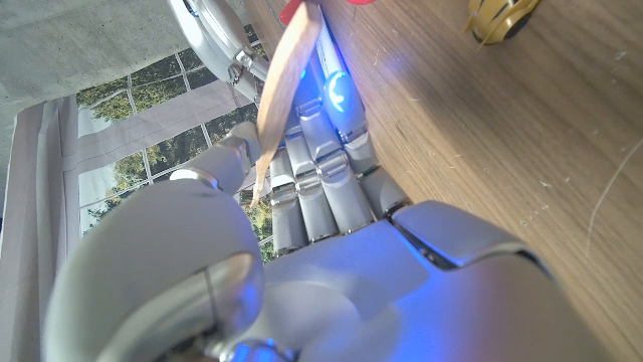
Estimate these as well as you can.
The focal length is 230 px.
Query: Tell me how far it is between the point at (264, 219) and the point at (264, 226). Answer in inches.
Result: 0.7
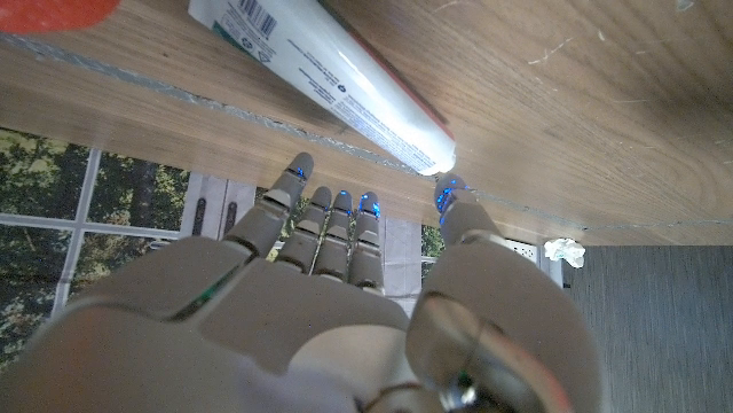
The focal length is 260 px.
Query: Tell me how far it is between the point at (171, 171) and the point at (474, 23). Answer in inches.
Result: 18.6
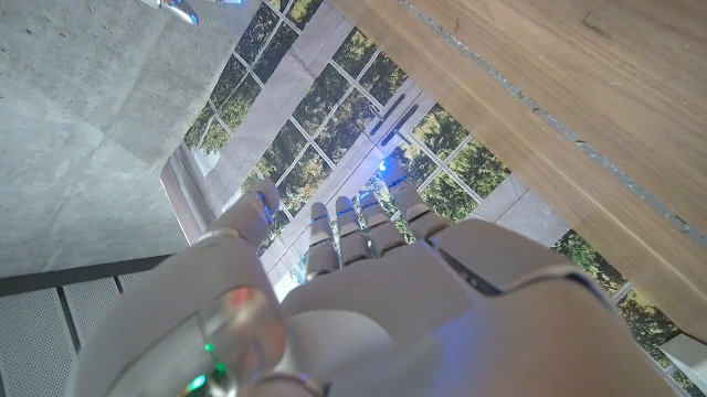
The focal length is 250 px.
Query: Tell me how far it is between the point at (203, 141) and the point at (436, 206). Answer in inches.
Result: 34.0
